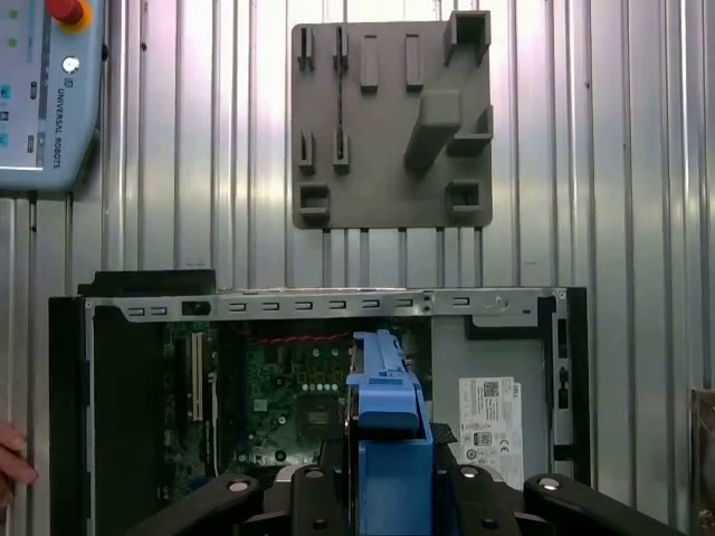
Where along the depth axis is the spot at pixel (296, 455), counting from the camera?
a) 1064 millimeters
b) 689 millimeters
c) 446 millimeters
d) 289 millimeters
Answer: c
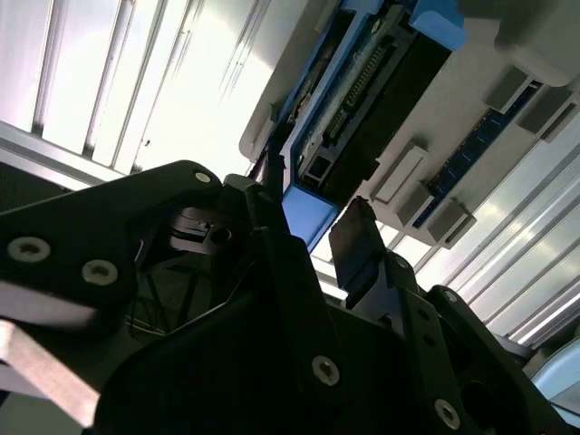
Where along the depth axis is the spot at pixel (565, 239), counting from the camera?
a) 636 millimeters
b) 346 millimeters
c) 1169 millimeters
Answer: b
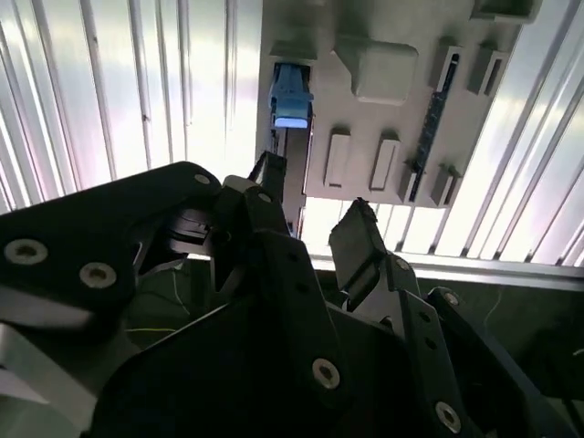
Where along the depth axis is the spot at pixel (72, 33), counting from the camera?
a) 135 millimeters
b) 309 millimeters
c) 205 millimeters
d) 468 millimeters
Answer: b
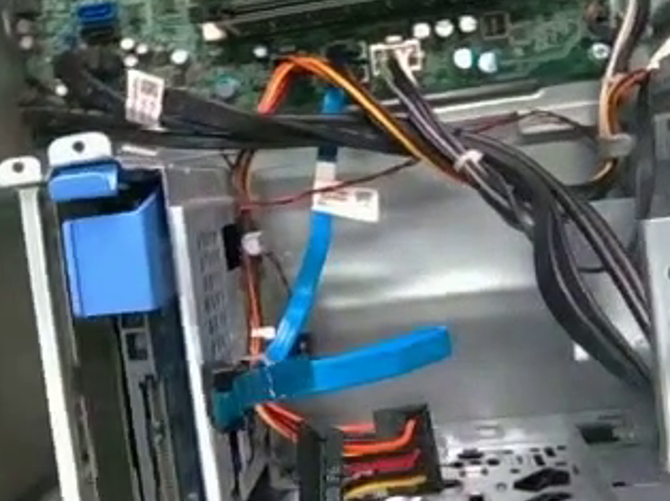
Where along the depth axis is the spot at pixel (365, 352), counting from the camera?
a) 564 millimeters
b) 336 millimeters
c) 200 millimeters
Answer: c
